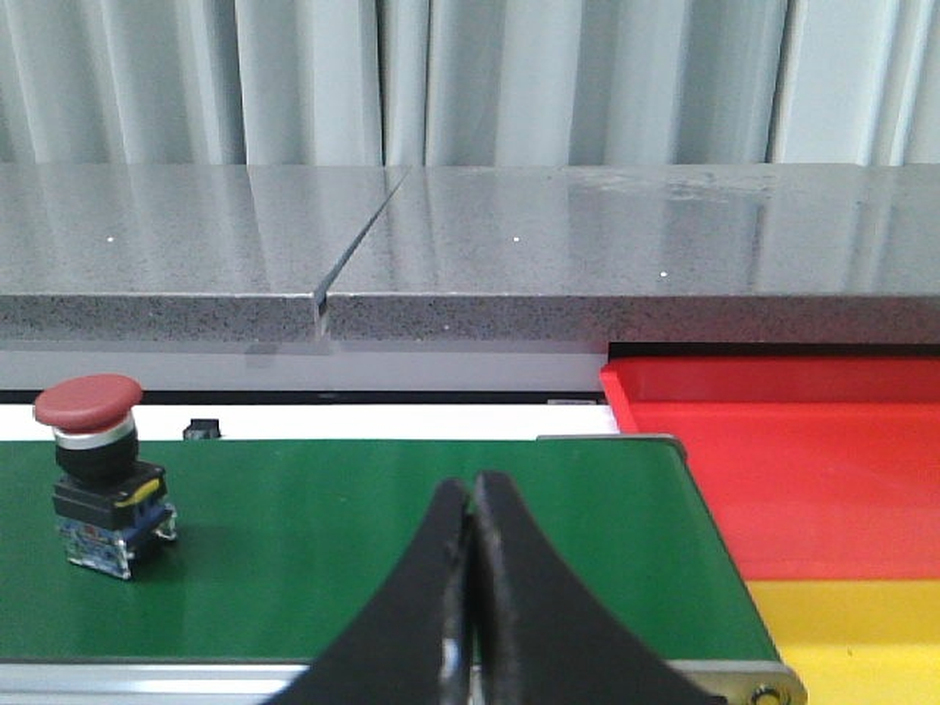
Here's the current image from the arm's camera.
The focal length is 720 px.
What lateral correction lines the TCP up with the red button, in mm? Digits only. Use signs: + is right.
-146
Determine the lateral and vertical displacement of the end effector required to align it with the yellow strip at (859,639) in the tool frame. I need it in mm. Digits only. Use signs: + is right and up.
(+179, -181)
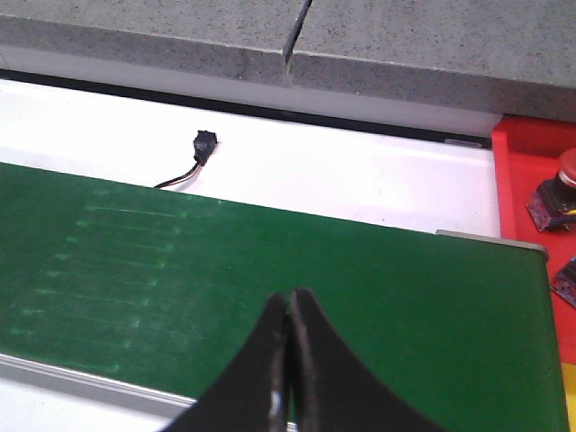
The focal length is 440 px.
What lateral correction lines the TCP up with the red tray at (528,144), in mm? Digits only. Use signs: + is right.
+241
